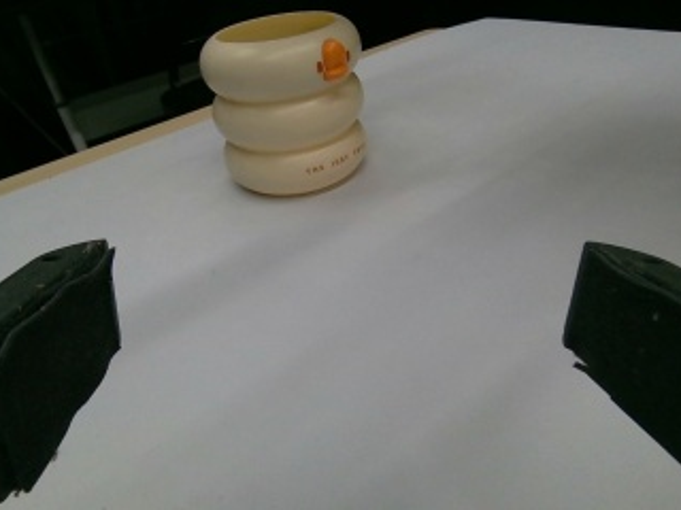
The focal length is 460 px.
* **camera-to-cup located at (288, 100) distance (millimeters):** 274
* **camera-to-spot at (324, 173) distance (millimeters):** 302
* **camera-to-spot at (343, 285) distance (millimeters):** 239
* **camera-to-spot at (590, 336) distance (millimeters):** 87
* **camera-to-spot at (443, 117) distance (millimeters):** 399
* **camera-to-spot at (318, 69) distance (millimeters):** 264
